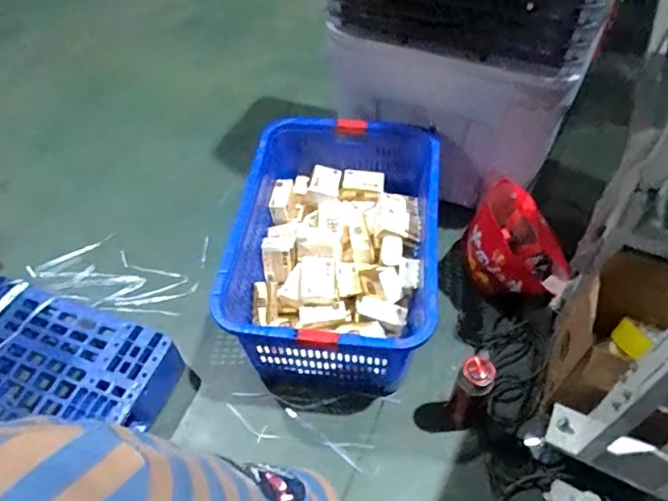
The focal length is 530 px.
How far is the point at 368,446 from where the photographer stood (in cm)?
134.0

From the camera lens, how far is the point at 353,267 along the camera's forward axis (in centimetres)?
143.7

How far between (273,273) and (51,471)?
1.322 meters

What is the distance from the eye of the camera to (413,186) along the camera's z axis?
5.210ft

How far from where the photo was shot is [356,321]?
4.600 ft

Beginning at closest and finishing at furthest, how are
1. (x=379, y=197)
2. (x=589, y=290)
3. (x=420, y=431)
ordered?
(x=589, y=290)
(x=420, y=431)
(x=379, y=197)

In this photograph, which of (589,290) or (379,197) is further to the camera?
(379,197)

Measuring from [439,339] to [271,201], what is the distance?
628 millimetres

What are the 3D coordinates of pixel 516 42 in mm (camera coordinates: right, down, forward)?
(432, -492, 1247)

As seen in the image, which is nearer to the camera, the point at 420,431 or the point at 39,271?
the point at 420,431

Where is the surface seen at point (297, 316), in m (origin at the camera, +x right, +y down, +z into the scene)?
(-0.100, 0.184, 1.456)

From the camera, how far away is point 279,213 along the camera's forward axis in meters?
1.517

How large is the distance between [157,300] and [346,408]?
66.4cm

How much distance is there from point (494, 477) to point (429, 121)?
0.963m

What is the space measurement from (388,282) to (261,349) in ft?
1.191

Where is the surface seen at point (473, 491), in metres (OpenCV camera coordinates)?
(0.330, 0.572, 1.250)

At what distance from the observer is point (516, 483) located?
4.105 feet

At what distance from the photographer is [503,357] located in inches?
56.73

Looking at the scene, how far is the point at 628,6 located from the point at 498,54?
55.63 inches

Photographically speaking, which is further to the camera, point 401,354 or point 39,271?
point 39,271

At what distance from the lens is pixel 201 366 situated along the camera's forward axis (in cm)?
151.1

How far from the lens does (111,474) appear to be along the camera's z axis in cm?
18.7

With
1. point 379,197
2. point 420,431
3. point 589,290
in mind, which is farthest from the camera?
point 379,197
